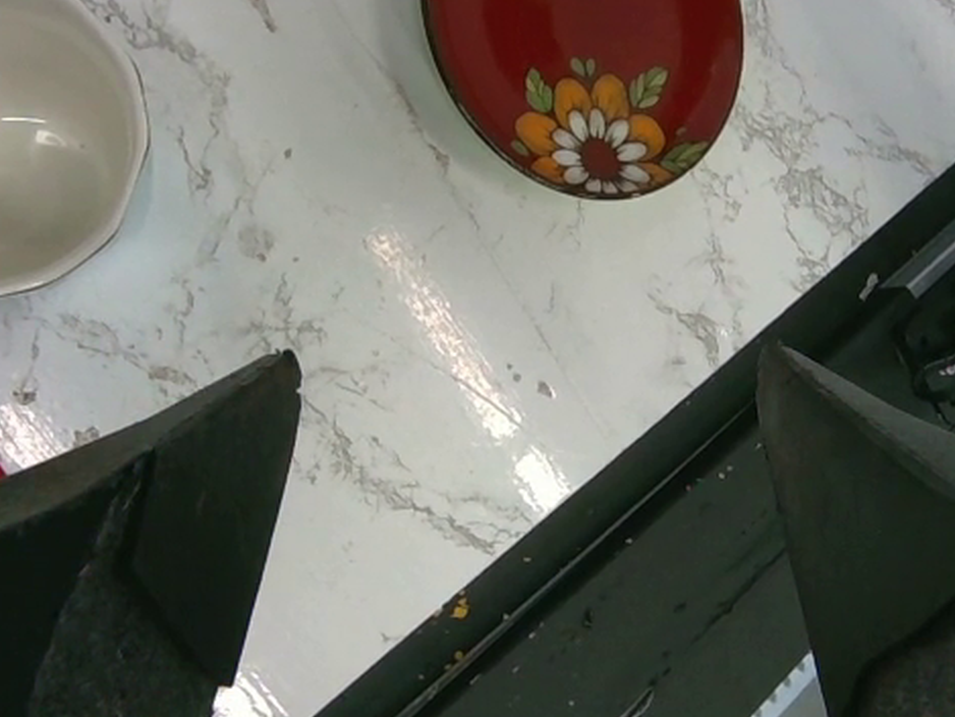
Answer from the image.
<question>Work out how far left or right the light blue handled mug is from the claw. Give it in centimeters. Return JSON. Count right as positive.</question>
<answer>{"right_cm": -18.1}</answer>
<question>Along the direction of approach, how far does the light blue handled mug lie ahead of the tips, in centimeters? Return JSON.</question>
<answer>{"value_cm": 13.6}</answer>
